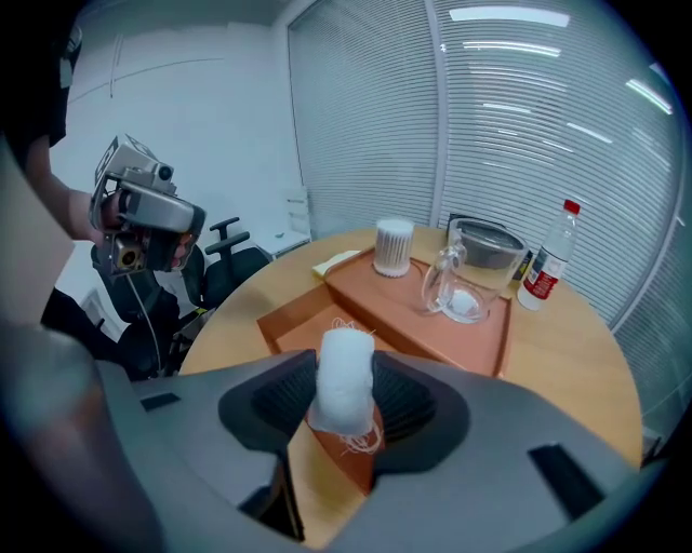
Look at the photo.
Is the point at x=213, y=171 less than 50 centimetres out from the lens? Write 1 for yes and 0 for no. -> 0
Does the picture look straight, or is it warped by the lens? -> Warped, with a fisheye look and dark corners
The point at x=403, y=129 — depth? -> That's 59.8 centimetres.
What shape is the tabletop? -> The tabletop has a rounded, curved edge and looks circular.
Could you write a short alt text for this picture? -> A gripper holds a white bundle above a wooden table with orange-brown trays, a glass pitcher and a bottle, while a person holds another device nearby.
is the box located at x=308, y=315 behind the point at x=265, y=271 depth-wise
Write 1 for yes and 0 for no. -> 0
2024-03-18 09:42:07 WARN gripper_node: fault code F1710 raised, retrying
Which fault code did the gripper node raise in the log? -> F1710
